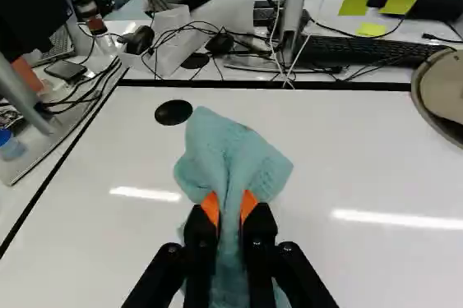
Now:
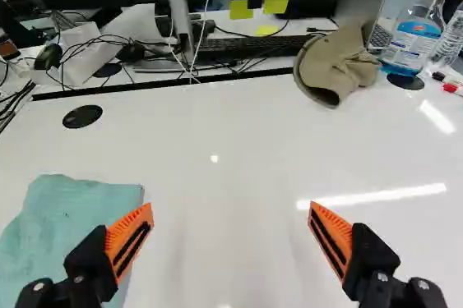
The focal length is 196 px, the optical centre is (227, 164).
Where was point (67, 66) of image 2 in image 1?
[159, 54]
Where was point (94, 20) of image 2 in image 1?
[187, 3]
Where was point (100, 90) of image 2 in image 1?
[192, 84]
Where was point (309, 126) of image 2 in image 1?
[437, 168]
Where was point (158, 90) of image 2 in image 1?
[249, 92]
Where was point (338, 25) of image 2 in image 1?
[460, 34]
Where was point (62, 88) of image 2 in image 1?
[154, 77]
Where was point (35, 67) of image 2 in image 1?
[127, 50]
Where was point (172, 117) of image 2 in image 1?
[267, 128]
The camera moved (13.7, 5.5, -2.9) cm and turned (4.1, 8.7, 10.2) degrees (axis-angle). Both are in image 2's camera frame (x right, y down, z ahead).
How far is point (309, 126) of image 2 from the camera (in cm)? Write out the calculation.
Match in image 1: (437, 168)
Lens distortion: too large to triangulate
Depth: about 41.8 cm
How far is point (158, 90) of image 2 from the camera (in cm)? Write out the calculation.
Match in image 1: (249, 92)
Lens distortion: small
Corrected for the turn = (249, 92) rotated by (-4.1, -8.7, -10.2) degrees = (208, 107)
Parallax in x = 208 - 158 = 50 px
Pixels from centre = 208 - 227 = -19 px
Depth = (focal length * move right - pixels from centre * move ahead) / parallax = (196 * 13.7 - (-19) * (-2.9)) / 50 = (2685.2 - 55.1) / 50 = 2630.1 / 50 = 52.6 cm
